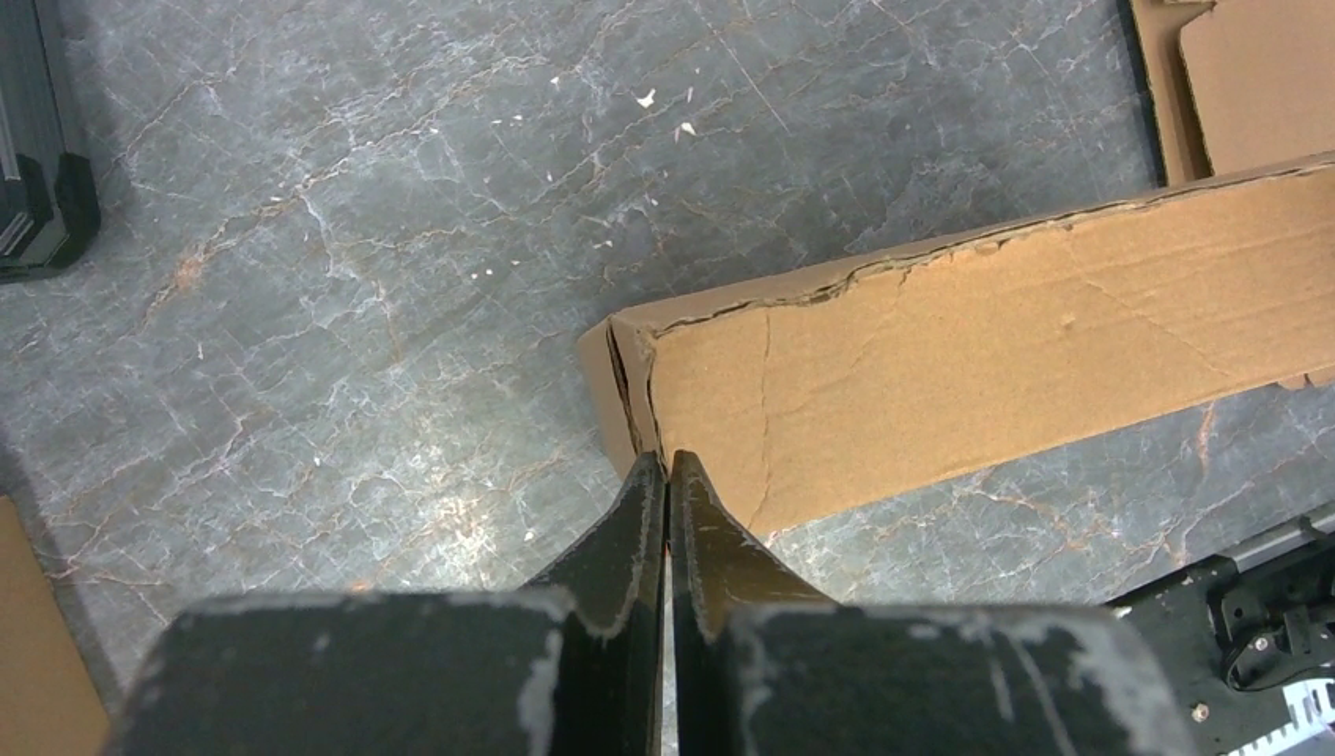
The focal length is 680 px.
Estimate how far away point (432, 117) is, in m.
0.33
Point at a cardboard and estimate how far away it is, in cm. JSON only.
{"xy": [860, 377], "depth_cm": 17.1}
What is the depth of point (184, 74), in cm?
30.8
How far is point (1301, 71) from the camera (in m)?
0.41
